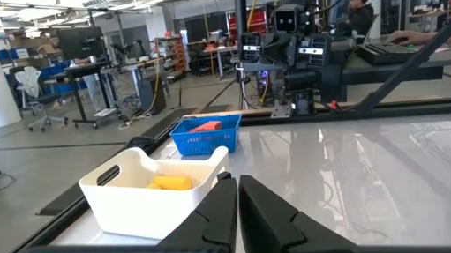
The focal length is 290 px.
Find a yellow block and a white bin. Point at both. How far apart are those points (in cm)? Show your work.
Yellow block: pixel (170, 182), depth ~ 46.7 cm
White bin: pixel (137, 212), depth ~ 39.2 cm
Gap across the image ~ 4.5 cm
Depth gap = 46.7 - 39.2 = 7.5 cm
Straight-line distance = sqrt(gap across the image**2 + depth gap**2) = sqrt(4.5**2 + 7.5**2) = 8.7 cm
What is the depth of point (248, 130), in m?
0.697
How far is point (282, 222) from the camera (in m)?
0.068
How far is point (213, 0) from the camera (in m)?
4.614
